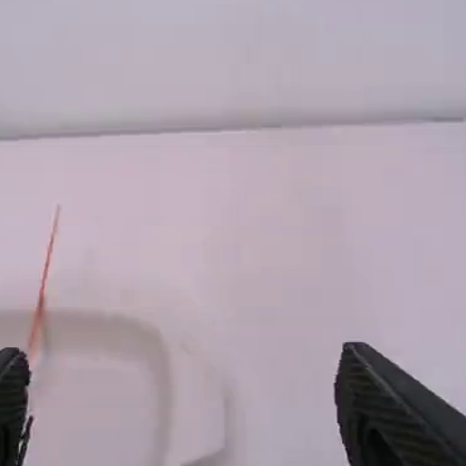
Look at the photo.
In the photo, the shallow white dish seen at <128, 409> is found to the left of the gripper.
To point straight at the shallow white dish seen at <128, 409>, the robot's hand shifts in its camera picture down.
